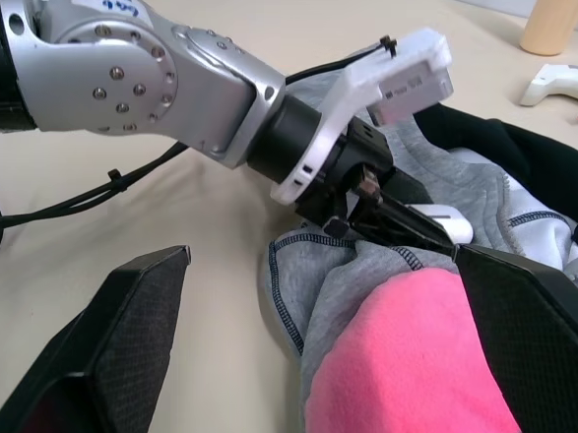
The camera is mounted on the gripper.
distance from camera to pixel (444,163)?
Pixel (444,163) has a depth from the camera of 28.2 centimetres.
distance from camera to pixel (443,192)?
Pixel (443,192) has a depth from the camera of 26.9 centimetres.
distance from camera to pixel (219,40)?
Pixel (219,40) has a depth from the camera of 18.7 centimetres.
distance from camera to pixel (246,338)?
Pixel (246,338) has a depth from the camera of 22.6 centimetres.
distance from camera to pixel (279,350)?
Pixel (279,350) has a depth from the camera of 22.1 centimetres.
